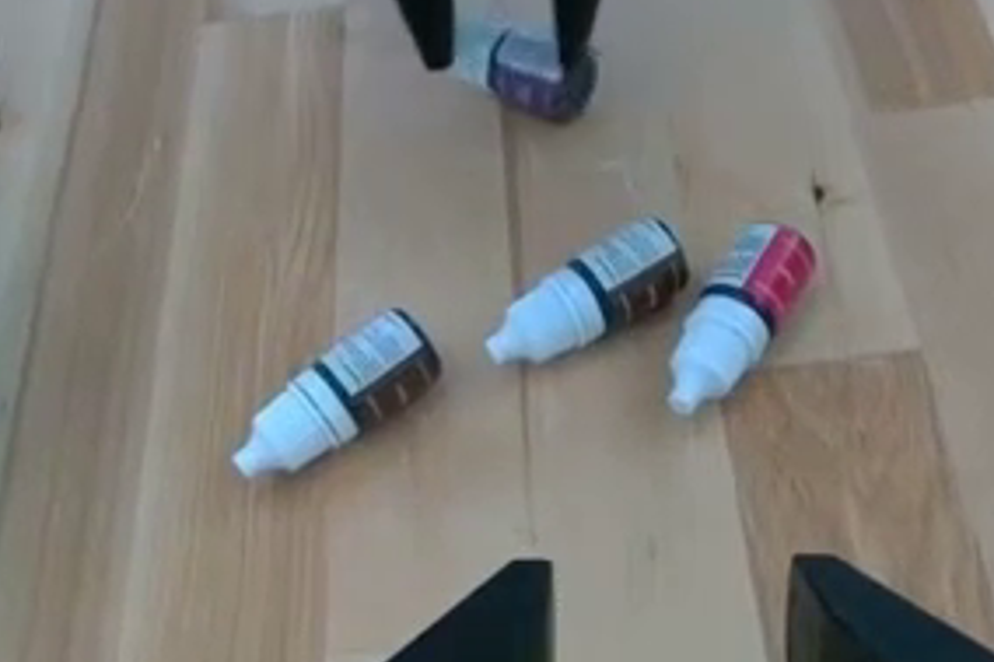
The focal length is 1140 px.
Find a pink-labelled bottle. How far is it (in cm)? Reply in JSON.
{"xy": [764, 271], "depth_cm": 24.7}
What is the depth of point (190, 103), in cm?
31.9
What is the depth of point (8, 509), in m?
0.254
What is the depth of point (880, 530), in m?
0.232
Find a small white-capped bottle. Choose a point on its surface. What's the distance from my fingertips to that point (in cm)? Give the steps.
Where the fingertips would meet: pixel (680, 615), depth: about 11.0 cm
Small white-capped bottle: pixel (624, 278), depth: about 25.1 cm
Ahead = object depth - fingertip depth = 25.1 - 11.0 = 14.1 cm
Right of the fingertips: about 0.1 cm
Down from the fingertips: about -5.0 cm
Straight-line distance = sqrt(ahead^2 + right^2 + down^2) = sqrt(14.1^2 + 0.1^2 + (-5.0)^2) = 15.0 cm
